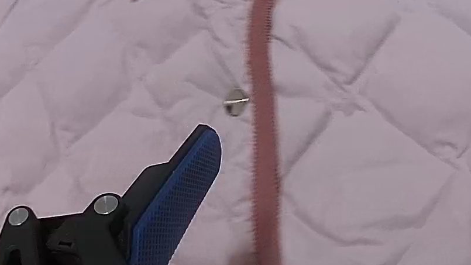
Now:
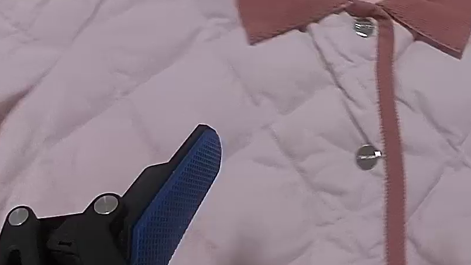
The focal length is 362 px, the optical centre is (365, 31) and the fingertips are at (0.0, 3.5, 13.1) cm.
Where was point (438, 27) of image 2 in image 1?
out of view
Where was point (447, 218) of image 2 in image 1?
[337, 171]
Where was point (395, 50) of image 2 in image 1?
out of view
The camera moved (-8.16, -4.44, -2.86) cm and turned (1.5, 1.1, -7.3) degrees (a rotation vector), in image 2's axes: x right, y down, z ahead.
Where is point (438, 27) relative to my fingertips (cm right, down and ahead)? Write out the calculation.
Same point in image 1: out of view, so can't triangulate
Estimated depth: about 27.2 cm
Right of the camera = (x - centre x) * depth / focal length = (438 - 365) * 27.2 / 362 = 5.5 cm
Down from the camera = (y - centre y) * depth / focal length = (27 - 31) * 27.2 / 362 = -0.3 cm
From the fingertips = (right, down, depth) - fingertips = (5.5, -0.3, 27.2) - (0.0, 3.5, 13.1) = (5.5, -3.8, 14.1) cm
Would the fingertips close on that exact spot? no
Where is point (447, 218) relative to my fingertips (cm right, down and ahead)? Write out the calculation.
Same point in image 1: (337, 171)
Lens distortion: too large to triangulate
Estimated depth: about 20.1 cm
Right of the camera: about 5.1 cm
Down from the camera: about 11.8 cm
From the fingertips = (right, down, depth) - fingertips = (5.1, 11.8, 20.1) - (0.0, 3.5, 13.1) = (5.1, 8.3, 7.0) cm
Would the fingertips close on that exact spot? no
